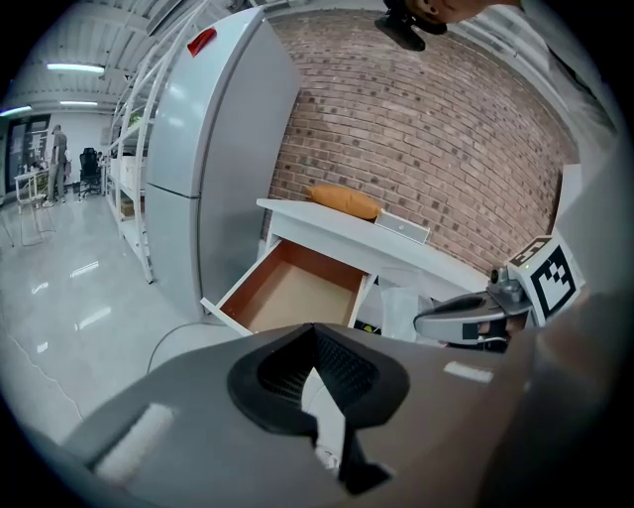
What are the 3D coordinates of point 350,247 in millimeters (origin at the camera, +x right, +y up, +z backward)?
(87, 14, -365)

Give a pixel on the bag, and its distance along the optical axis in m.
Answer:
(400, 310), 0.155 m

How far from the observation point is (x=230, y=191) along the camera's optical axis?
0.596m

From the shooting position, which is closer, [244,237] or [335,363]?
[335,363]

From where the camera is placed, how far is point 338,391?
7.5 cm

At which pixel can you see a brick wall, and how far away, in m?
(436,149), 0.605 m

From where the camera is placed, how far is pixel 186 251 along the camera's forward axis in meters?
0.502

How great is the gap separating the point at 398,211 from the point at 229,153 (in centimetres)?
89.0

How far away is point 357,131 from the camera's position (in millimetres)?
702

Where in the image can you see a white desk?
(338, 233)

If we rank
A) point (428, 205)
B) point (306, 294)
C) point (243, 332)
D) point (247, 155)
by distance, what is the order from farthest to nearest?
1. point (428, 205)
2. point (247, 155)
3. point (306, 294)
4. point (243, 332)

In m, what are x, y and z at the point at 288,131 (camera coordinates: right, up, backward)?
(-0.169, 0.783, -0.799)

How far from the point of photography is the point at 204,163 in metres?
0.410

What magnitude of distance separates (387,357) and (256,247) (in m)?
1.077

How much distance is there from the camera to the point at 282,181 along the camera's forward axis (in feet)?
3.000

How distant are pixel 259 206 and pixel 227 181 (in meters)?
0.317

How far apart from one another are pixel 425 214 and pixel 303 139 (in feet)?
2.817

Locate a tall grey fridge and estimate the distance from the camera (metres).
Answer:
(218, 149), 0.434 metres

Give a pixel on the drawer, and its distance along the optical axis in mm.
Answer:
[297, 293], 468 mm

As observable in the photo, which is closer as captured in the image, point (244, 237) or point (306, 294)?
point (306, 294)

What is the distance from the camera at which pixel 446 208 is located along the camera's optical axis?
0.687m

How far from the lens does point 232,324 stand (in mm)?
227
